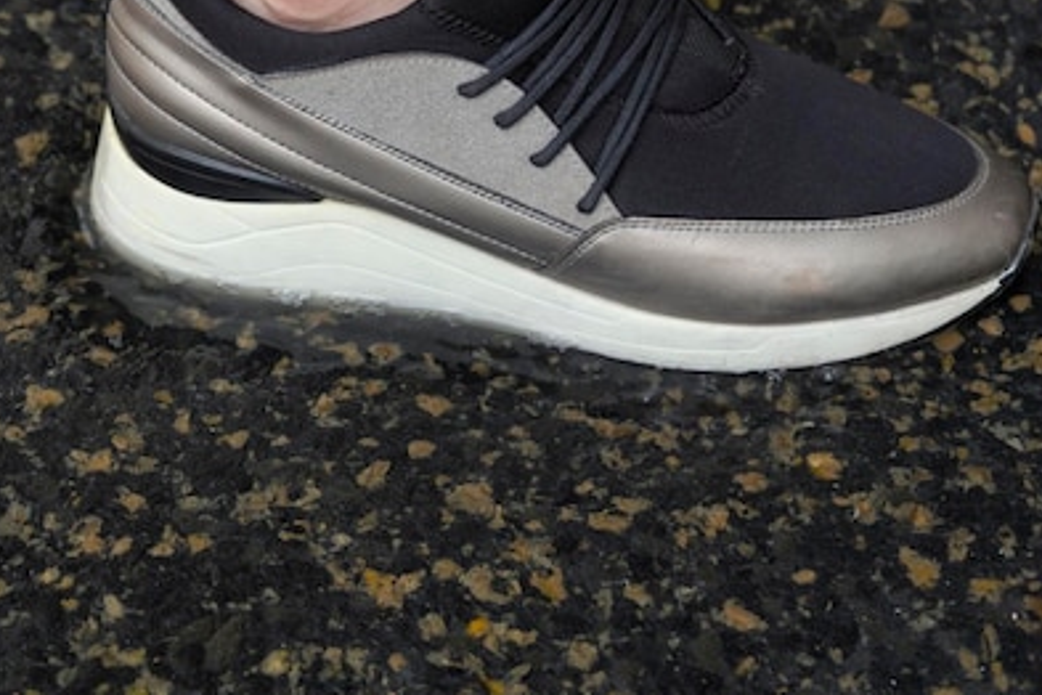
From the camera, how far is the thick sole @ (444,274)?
85.6 cm
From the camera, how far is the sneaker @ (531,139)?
82.3 cm
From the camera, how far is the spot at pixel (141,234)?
87.4 cm
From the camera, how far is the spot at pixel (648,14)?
84.0 cm
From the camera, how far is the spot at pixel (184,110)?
83.5 cm
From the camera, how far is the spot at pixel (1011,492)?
81.6 cm
